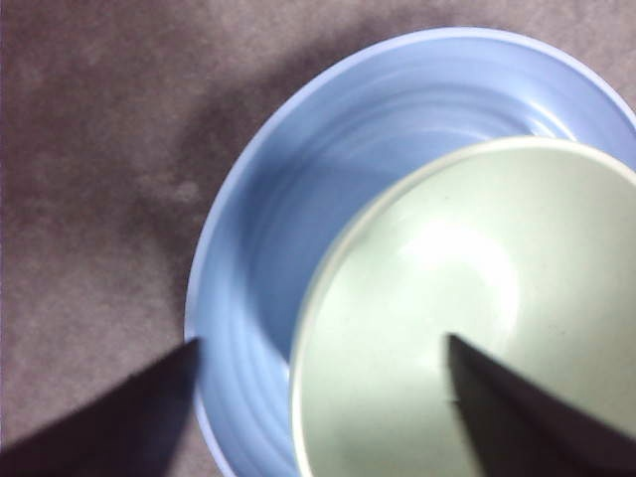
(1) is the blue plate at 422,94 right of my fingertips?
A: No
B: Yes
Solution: B: Yes
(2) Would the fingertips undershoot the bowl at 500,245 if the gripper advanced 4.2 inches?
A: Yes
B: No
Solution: B: No
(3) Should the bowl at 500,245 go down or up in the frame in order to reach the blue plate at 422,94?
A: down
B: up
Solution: B: up
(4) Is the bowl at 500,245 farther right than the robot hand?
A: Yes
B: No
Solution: A: Yes
